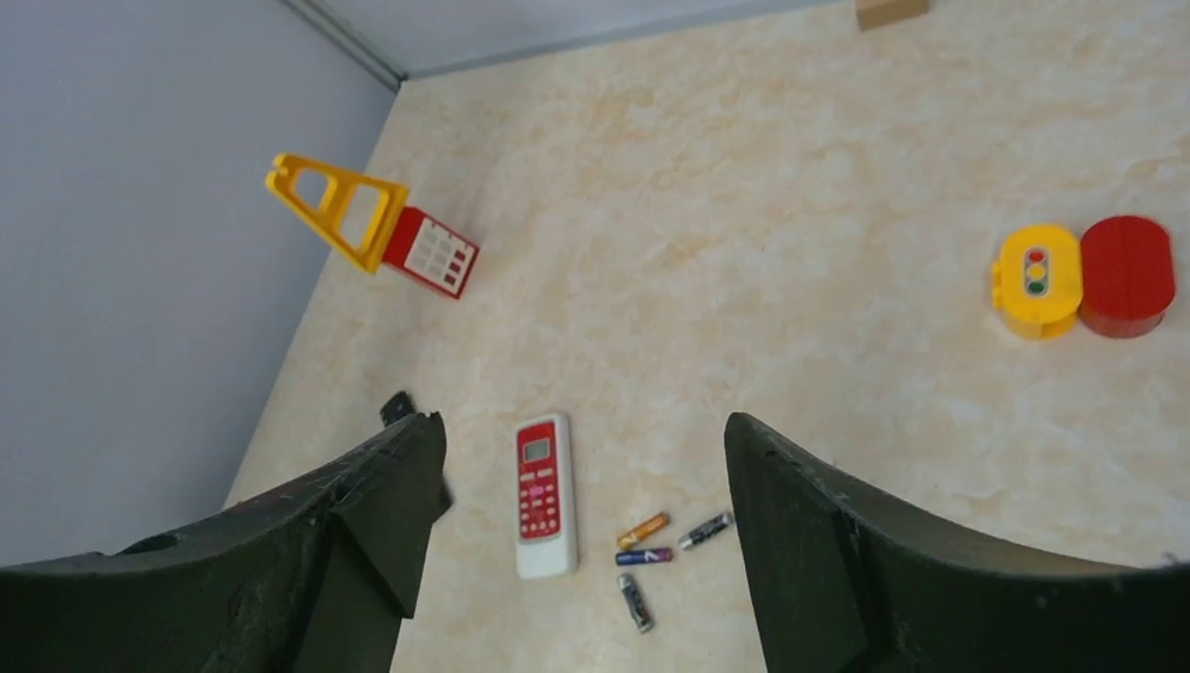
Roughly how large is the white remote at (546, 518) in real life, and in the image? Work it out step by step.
Real size ≈ 13.1 cm
Endpoints: (545, 417), (547, 577)
Apparent size = √((547 − 545)² + (577 − 417)²) = 160 px
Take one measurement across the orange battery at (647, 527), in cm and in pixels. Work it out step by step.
Real size ≈ 4.4 cm
Endpoints: (620, 545), (667, 515)
Apparent size = √((667 − 620)² + (545 − 515)²) = 56 px
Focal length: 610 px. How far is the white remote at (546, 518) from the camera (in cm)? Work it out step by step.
Depth = focal length × real size / apparent size = 610 × 13.1 / 160 = 49.9 cm
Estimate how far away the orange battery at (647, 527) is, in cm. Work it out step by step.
Depth = focal length × real size / apparent size = 610 × 4.4 / 56 = 47.9 cm
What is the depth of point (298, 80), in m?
0.850
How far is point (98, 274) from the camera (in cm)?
70.3
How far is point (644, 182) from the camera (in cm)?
58.4
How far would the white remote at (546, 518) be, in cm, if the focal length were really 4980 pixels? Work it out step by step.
Depth = focal length × real size / apparent size = 4980 × 13.1 / 160 = 407.7 cm
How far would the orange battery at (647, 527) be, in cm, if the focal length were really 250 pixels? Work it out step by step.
Depth = focal length × real size / apparent size = 250 × 4.4 / 56 = 19.6 cm
